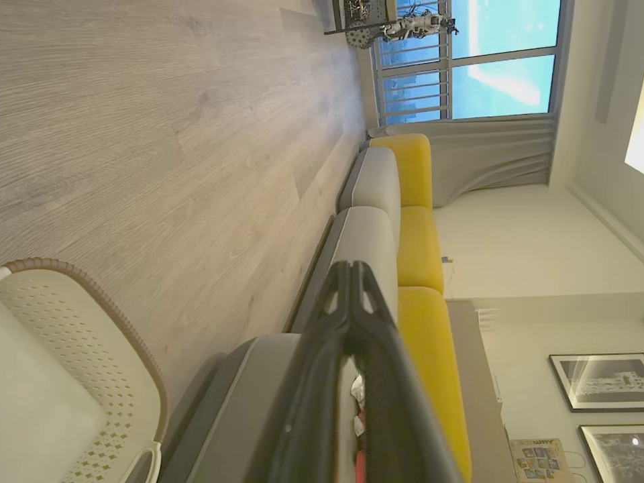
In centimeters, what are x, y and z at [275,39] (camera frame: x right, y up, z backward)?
(-18.5, 79.4, -127.2)

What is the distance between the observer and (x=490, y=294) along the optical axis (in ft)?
7.580

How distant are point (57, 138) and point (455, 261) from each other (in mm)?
2701

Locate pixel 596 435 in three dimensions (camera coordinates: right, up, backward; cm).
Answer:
(151.3, -108.9, -163.4)

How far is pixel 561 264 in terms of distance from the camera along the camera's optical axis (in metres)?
2.404

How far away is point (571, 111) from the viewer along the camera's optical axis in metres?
2.972

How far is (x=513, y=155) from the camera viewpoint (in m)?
3.376

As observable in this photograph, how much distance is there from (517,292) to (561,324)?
1.456ft

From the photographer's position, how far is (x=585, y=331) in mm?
2182

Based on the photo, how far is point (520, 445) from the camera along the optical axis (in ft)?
5.138

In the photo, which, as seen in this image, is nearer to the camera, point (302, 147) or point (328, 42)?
point (302, 147)

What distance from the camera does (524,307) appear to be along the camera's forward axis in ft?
7.474

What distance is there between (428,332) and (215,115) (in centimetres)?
148.3

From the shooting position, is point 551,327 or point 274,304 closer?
point 274,304

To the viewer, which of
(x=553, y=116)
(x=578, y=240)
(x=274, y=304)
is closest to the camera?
(x=274, y=304)

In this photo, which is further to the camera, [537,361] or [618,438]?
[537,361]

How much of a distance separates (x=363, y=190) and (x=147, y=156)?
1506mm

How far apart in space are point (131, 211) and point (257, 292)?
0.503 meters

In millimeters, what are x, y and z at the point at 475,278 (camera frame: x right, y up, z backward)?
(1205, -295, -2489)

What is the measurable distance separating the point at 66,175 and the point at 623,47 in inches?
150.00

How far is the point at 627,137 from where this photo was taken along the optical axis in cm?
244.3

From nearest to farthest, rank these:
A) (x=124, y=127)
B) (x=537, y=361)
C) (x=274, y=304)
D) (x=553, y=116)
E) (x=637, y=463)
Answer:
(x=124, y=127) → (x=274, y=304) → (x=637, y=463) → (x=537, y=361) → (x=553, y=116)

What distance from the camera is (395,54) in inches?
135.28
